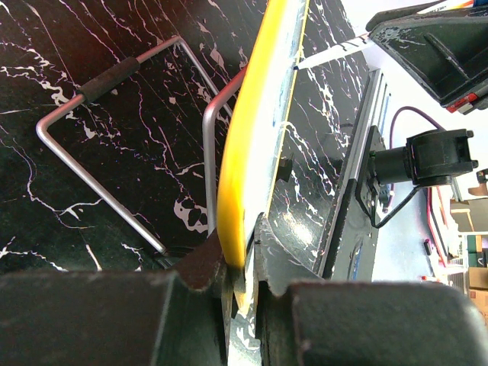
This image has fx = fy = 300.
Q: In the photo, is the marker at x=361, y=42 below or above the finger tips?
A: In the photo, the marker at x=361, y=42 is above the finger tips.
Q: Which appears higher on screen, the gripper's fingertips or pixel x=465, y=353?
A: In the picture, the gripper's fingertips appear higher than pixel x=465, y=353.
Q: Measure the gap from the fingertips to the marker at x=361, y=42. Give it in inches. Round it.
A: About 7 inches straight-line.
